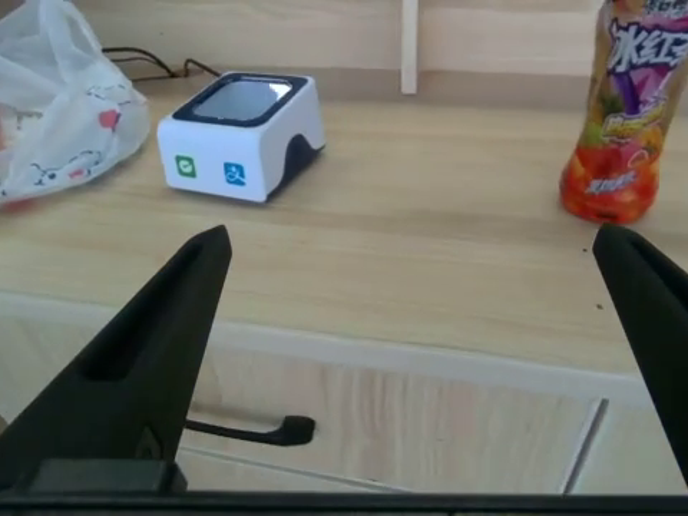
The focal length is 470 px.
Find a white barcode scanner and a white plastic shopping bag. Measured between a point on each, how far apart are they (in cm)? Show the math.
White barcode scanner: at (242, 135), depth ≈ 33.5 cm
White plastic shopping bag: at (12, 116), depth ≈ 51.9 cm
Gap across the image ≈ 32.2 cm
Depth gap = 51.9 - 33.5 = 18.4 cm
Total distance = sqrt(gap across the image^2 + depth gap^2) = sqrt(32.2^2 + 18.4^2) = 37.1 cm
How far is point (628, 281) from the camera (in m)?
0.10
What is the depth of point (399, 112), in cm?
50.6
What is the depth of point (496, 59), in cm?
59.6
